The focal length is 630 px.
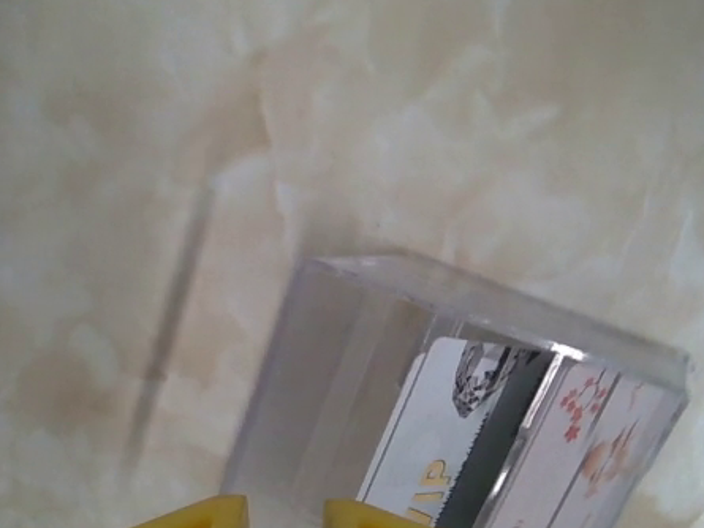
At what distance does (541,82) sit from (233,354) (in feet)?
0.44

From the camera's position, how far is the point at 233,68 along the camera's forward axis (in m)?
0.21

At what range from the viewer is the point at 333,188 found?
8.29 inches

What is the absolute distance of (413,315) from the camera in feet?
0.58

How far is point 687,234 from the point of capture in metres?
0.20

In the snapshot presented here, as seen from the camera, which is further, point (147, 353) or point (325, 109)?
point (147, 353)

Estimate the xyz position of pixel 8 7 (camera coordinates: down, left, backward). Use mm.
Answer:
(-93, 124, -216)

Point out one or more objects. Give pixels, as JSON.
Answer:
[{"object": "clear tray", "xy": [307, 392]}]

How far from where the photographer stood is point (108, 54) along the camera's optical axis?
21.4 cm

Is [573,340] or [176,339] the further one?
[176,339]

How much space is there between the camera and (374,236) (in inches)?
8.29

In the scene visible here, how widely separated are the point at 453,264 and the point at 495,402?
50 mm

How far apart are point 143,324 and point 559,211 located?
14.9cm

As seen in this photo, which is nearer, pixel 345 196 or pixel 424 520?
pixel 424 520

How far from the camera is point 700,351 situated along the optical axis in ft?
0.66

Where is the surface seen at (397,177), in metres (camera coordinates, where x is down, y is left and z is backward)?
(-0.028, -0.014, -0.207)

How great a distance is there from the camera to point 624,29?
0.19m

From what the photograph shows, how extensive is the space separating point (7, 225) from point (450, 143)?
0.17 metres
